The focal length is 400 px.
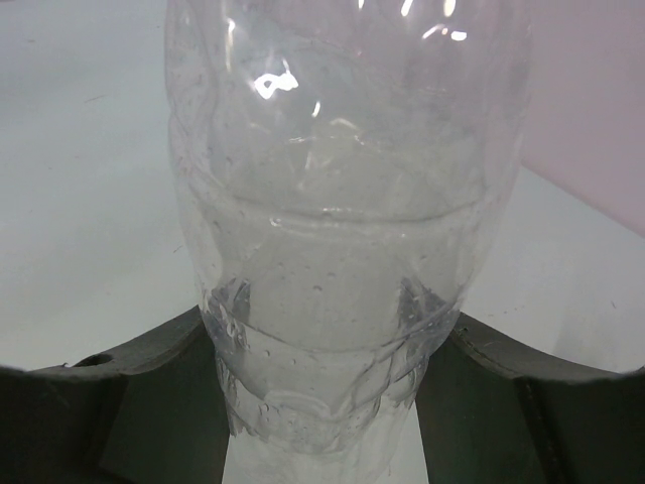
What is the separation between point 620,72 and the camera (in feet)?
1.553

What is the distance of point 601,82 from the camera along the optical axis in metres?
0.489

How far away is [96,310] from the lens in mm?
295

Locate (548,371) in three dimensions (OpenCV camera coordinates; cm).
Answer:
(3.8, 2.2, 6.7)

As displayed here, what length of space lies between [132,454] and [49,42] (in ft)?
2.001

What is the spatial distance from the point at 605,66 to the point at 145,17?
0.645 metres

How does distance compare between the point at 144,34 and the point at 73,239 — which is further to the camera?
the point at 144,34

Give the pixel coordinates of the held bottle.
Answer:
[333, 252]

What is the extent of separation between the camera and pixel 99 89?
0.462 m

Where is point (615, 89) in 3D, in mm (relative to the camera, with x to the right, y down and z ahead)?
(359, -193, 485)

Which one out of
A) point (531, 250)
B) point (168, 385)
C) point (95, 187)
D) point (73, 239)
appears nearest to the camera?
point (168, 385)

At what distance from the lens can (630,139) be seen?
503 millimetres

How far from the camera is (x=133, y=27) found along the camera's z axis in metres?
0.571

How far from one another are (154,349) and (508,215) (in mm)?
497

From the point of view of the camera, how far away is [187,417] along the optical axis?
87 millimetres

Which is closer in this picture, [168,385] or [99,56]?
[168,385]

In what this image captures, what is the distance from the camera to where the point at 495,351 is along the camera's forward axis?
0.268ft

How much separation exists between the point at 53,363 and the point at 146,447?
25.3cm
